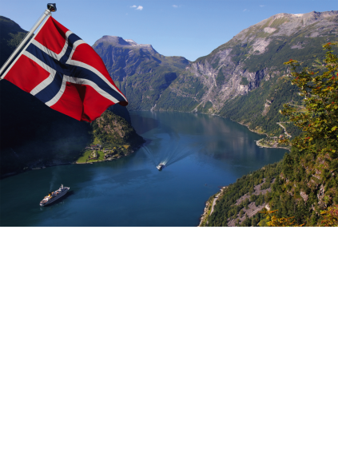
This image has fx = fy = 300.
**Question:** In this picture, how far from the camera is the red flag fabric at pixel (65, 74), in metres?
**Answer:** ~3.42 m

